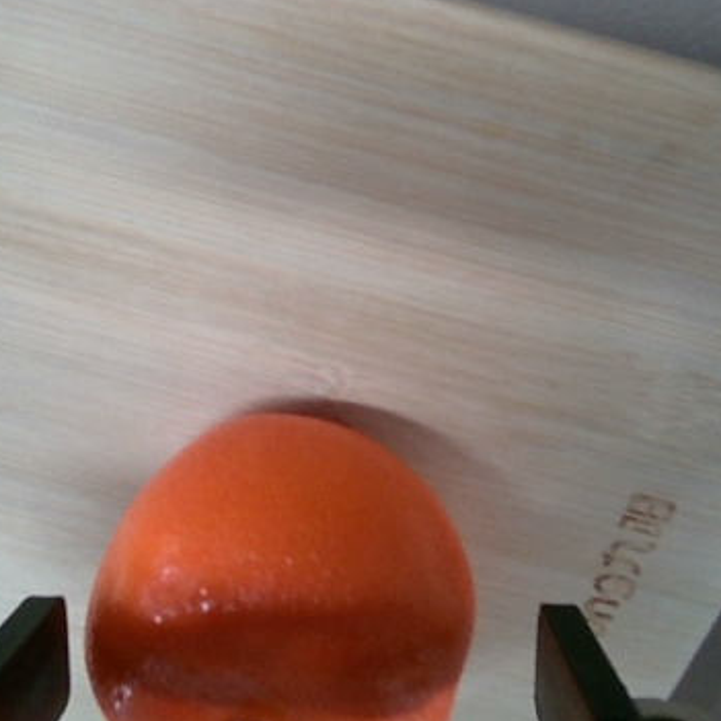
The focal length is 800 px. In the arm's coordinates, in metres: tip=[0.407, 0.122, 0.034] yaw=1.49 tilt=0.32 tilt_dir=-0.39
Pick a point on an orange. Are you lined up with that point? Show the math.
Orange: at (280, 615)
Where the gripper would land: (303, 646)
Error right in the image ≈ 0.001 m
Error up in the image ≈ 0.028 m
Image right, in the arm's axes = (cos(yaw), sin(yaw)) = (cos(1.49), sin(1.49)) = (0.081, 0.997)
Image up, in the arm's axes = (-sin(yaw), cos(yaw)) = (-0.997, 0.081)
Move = error right × image right + error up × image up = 0.001 × (0.081, 0.997) + 0.028 × (-0.997, 0.081) = (-0.028, 0.003) m
Goal = tip + move = (0.407, 0.122) + (-0.028, 0.003) = (0.379, 0.125) m
Distance to move = √((-0.028)² + 0.003²) = 0.028 m
Lined up (within 0.02 m)? 0.028 ≥ 0.02, so no
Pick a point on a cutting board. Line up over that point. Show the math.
Cutting board: at (66, 183)
Where the gripper would land: (303, 646)
Error right in the image ≈ -0.047 m
Error up in the image ≈ 0.090 m
Image right, in the arm's axes = (cos(yaw), sin(yaw)) = (cos(1.49), sin(1.49)) = (0.081, 0.997)
Image up, in the arm's axes = (-sin(yaw), cos(yaw)) = (-0.997, 0.081)
Move = error right × image right + error up × image up = -0.047 × (0.081, 0.997) + 0.090 × (-0.997, 0.081) = (-0.094, -0.040) m
Goal = tip + move = (0.407, 0.122) + (-0.094, -0.040) = (0.313, 0.082) m
Distance to move = √((-0.094)² + (-0.040)²) = 0.102 m
Already lined up (within 0.02 m)? 0.102 ≥ 0.02, so no
